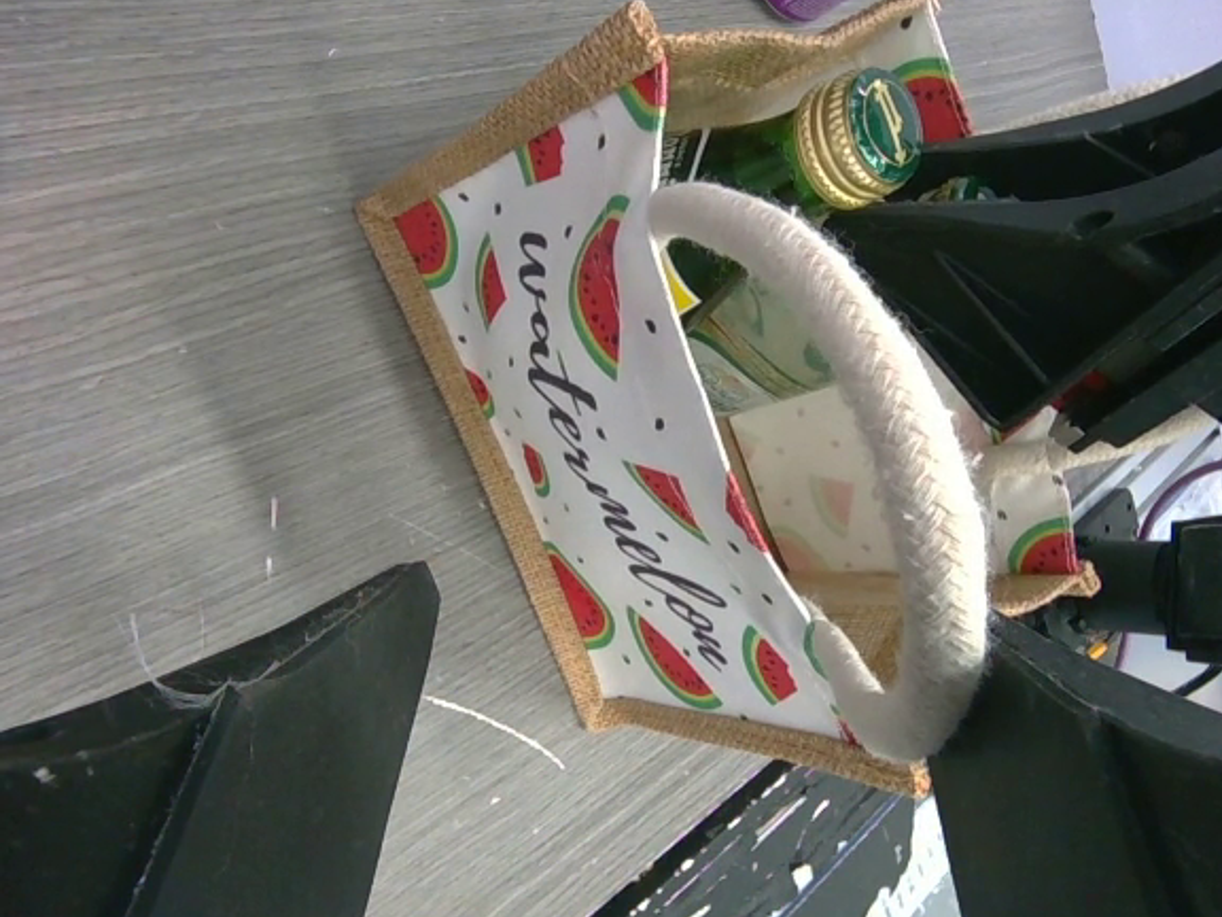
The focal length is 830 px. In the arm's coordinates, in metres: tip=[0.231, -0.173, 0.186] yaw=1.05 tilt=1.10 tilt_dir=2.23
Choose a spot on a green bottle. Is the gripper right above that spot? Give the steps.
Green bottle: pixel (841, 151)
Going straight down, the gripper lands at: (364, 572)
Offset right in the image ≈ 0.052 m
Offset up in the image ≈ 0.099 m
Image right, in the arm's axes = (cos(yaw), sin(yaw)) = (cos(1.05), sin(1.05)) = (0.498, 0.867)
Image up, in the arm's axes = (-sin(yaw), cos(yaw)) = (-0.867, 0.498)
Move = offset right · image right + offset up · image up = 0.052 · (0.498, 0.867) + 0.099 · (-0.867, 0.498) = (-0.060, 0.094) m
Target = tip + move = (0.231, -0.173) + (-0.060, 0.094) = (0.171, -0.079) m
Length of the move = √((-0.060)² + 0.094²) = 0.112 m
Lined up (within 0.02 m)? 0.112 ≥ 0.02, so no
